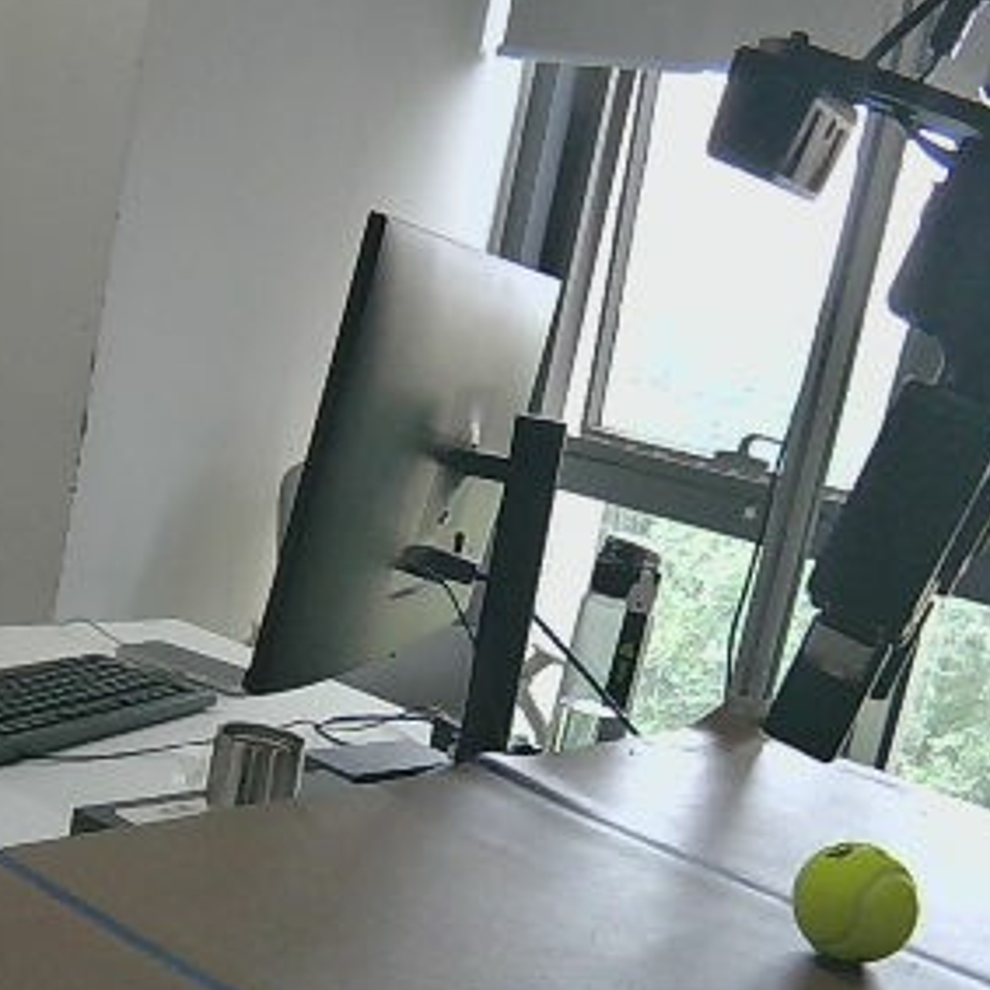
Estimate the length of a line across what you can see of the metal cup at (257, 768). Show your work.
Actual size ≈ 5.4 cm
Edges: (213, 761), (299, 776)
Size in pixels = √((299 − 213)² + (776 − 761)²) = 87 px
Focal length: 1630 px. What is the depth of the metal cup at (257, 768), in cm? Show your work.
Depth = focal length × actual size / size in pixels = 1630 × 5.4 / 87 = 101.2 cm
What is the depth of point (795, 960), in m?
0.878
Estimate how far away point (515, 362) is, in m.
1.371
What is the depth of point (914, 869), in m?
1.099
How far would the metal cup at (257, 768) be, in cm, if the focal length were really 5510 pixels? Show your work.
Depth = focal length × actual size / size in pixels = 5510 × 5.4 / 87 = 342.0 cm
